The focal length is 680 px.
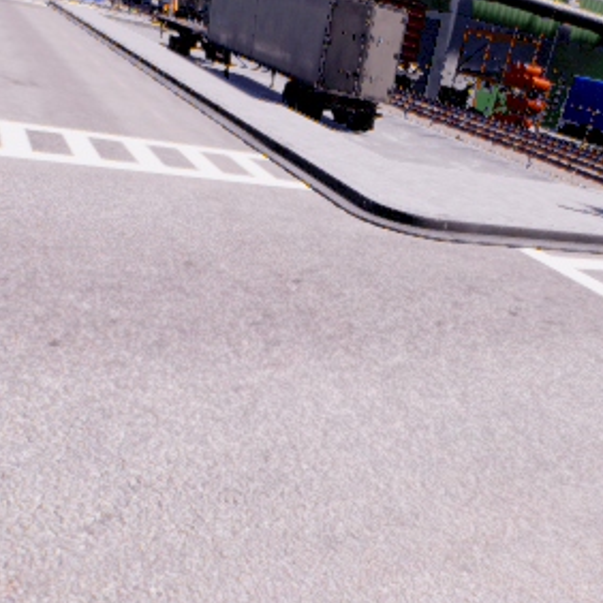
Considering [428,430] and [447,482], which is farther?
[428,430]

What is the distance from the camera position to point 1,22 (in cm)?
3428

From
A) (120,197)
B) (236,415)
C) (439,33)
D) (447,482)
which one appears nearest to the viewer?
(447,482)

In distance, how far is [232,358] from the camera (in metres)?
6.11

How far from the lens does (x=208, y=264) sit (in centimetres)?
836

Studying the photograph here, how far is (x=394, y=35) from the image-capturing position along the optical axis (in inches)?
917

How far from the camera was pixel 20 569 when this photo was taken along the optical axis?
11.4 feet

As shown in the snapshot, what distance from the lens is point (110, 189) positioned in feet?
35.2

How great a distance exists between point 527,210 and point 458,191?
60.0 inches

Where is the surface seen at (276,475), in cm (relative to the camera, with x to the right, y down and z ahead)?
(-15, 119, 454)

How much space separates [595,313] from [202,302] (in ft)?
18.3

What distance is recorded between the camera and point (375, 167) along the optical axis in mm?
15630

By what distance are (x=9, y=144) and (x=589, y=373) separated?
32.3 feet

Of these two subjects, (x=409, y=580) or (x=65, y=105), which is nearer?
(x=409, y=580)

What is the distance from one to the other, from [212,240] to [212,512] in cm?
559

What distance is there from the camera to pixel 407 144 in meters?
24.8

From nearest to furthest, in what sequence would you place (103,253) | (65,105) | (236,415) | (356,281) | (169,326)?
1. (236,415)
2. (169,326)
3. (103,253)
4. (356,281)
5. (65,105)

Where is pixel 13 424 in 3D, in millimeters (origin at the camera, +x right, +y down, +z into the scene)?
(-1865, 841, 4661)

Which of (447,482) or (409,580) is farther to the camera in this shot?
(447,482)

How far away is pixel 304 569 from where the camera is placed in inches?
146

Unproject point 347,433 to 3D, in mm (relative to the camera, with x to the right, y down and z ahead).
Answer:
(372, 1037, 5202)

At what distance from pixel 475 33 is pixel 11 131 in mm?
33509

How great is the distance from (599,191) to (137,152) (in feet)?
43.5
